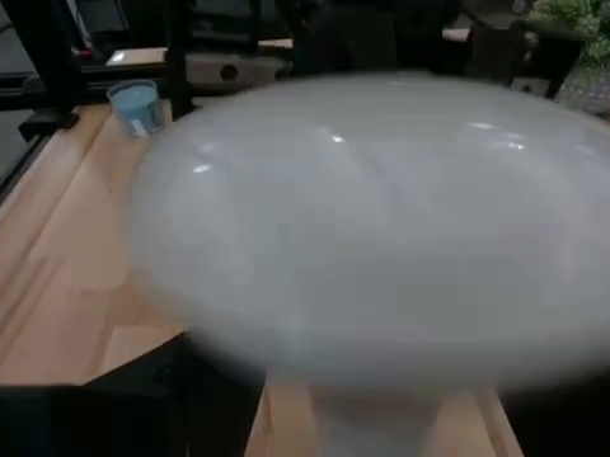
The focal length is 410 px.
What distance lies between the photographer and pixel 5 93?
521mm

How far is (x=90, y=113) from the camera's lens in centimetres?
50.6

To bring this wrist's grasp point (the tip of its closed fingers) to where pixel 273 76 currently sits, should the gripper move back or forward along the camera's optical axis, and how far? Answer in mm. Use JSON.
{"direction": "forward", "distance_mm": 48}

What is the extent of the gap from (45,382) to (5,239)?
0.482ft

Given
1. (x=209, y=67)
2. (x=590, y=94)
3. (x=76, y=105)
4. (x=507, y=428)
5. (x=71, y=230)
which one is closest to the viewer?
(x=209, y=67)

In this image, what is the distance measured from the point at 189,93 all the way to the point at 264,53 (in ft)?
0.10

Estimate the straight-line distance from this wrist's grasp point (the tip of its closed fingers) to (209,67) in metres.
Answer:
0.10

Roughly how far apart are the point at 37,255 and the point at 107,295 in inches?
3.17

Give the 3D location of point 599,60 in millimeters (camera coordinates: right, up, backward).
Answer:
(282, 162, -375)

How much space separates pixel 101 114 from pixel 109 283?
275 mm

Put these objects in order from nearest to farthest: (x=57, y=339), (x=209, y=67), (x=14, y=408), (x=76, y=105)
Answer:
1. (x=14, y=408)
2. (x=209, y=67)
3. (x=57, y=339)
4. (x=76, y=105)

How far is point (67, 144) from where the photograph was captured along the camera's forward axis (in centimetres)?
46.1

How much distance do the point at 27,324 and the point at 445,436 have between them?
0.27 m

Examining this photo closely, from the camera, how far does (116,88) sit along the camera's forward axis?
46.3cm

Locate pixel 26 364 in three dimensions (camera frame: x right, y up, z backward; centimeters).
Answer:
(-17.0, -8.4, -26.6)

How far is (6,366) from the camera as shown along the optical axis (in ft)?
0.88

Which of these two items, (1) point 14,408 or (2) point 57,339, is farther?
(2) point 57,339

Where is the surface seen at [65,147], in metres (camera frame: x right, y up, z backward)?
(-0.250, 0.084, -0.454)

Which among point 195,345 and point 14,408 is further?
point 195,345

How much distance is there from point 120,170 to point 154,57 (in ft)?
0.87

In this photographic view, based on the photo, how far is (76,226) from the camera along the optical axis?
359 millimetres

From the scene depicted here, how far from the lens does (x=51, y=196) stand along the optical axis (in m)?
0.39

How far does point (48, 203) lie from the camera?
0.39 metres

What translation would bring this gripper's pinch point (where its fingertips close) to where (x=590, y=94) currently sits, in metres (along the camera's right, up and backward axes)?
(0.278, 0.160, -0.301)

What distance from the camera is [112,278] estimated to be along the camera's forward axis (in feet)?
1.03

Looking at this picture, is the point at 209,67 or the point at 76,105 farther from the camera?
the point at 76,105

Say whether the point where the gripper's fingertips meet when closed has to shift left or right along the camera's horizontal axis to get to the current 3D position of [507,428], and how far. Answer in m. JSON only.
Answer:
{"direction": "right", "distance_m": 0.089}
